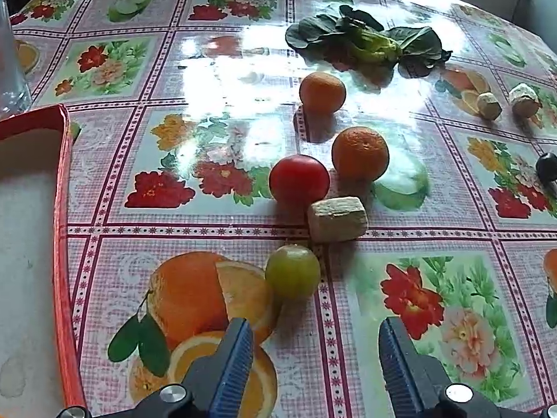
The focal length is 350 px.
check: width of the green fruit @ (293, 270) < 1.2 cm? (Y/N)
N
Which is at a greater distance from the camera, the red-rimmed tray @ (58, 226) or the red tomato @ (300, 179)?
the red tomato
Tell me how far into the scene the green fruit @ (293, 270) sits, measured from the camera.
0.155 m
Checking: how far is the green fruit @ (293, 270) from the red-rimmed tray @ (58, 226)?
0.115 m
